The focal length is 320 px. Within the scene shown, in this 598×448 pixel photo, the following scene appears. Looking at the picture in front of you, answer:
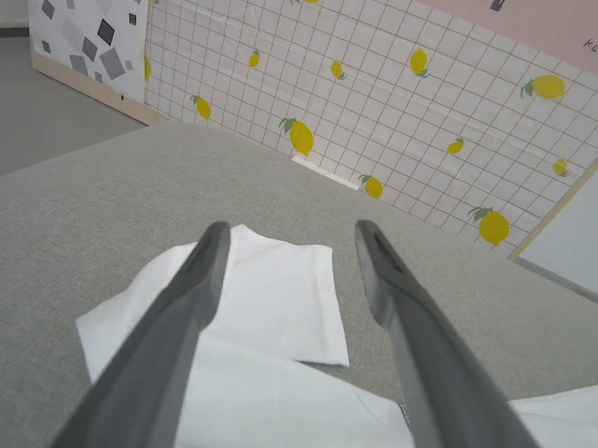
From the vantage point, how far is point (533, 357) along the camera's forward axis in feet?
0.913

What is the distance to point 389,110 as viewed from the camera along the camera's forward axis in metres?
0.830

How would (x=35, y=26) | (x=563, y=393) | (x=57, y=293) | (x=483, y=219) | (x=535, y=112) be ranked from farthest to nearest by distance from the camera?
(x=35, y=26)
(x=483, y=219)
(x=535, y=112)
(x=563, y=393)
(x=57, y=293)

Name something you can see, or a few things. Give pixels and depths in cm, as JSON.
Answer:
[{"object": "grid-patterned panel", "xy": [385, 83], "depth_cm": 80.1}]

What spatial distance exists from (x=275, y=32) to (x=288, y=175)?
0.611 metres

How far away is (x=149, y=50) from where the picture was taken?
94.7 centimetres

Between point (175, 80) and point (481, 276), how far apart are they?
3.299ft

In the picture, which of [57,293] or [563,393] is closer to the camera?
[57,293]

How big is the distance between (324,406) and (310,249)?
0.428ft

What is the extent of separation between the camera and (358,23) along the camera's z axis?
0.750 meters

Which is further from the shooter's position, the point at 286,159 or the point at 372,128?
the point at 372,128

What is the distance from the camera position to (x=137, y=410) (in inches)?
2.20

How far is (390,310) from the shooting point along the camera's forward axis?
3.18 inches

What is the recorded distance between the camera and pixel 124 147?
35.4 cm

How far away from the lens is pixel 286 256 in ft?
0.890

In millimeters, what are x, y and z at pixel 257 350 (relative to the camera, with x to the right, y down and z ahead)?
(-25, 78, 196)

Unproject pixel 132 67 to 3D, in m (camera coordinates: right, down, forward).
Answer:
(-0.558, -0.529, 0.998)

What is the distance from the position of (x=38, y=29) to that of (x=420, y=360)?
1569 millimetres
